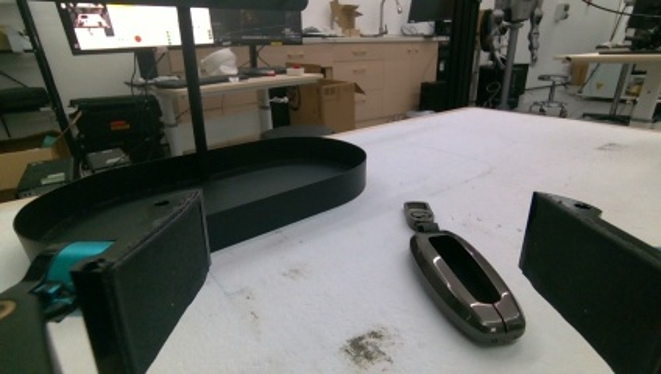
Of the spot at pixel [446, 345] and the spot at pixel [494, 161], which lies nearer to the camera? The closer one is the spot at pixel [446, 345].
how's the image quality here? Well lit, slightly soft and grainy
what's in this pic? A gripper's two black fingers over a smudged white tabletop with a glossy dark key fob and a black round-ended tray, in a room with screens, cabinets and boxes behind.
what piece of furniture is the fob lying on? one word Table
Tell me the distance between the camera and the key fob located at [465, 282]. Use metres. 0.18 m.
